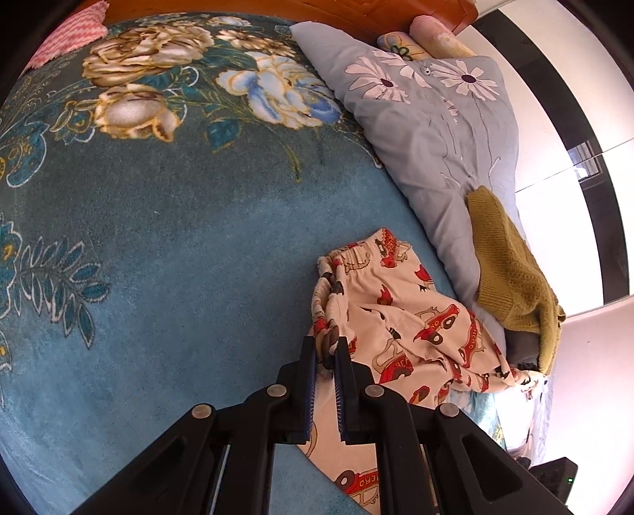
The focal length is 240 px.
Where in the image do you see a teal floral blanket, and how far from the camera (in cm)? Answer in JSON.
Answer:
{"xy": [167, 222], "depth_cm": 15.4}

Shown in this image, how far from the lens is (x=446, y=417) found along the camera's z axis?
0.060m

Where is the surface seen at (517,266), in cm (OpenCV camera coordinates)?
(31.9, -2.0, 30.0)

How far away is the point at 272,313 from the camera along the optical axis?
184 millimetres

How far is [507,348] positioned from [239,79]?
1.964 ft

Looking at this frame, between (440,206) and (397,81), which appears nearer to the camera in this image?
(440,206)

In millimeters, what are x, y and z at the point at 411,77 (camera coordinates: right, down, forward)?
(220, -480, 404)

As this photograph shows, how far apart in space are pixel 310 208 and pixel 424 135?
231 millimetres

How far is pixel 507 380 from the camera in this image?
311 millimetres

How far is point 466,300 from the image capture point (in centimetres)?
32.8

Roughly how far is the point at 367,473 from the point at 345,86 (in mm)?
489

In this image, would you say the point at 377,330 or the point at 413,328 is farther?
the point at 413,328

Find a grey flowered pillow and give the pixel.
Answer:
(432,119)

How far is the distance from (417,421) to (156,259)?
0.177 metres

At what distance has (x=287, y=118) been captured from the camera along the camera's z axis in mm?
254

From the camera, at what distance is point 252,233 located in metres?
0.192

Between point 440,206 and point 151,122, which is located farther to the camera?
point 440,206

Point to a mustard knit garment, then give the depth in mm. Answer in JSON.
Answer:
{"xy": [511, 273], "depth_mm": 308}

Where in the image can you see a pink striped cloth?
(67, 40)

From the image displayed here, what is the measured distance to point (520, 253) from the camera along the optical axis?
34.8 cm

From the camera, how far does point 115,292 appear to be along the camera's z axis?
0.397 feet
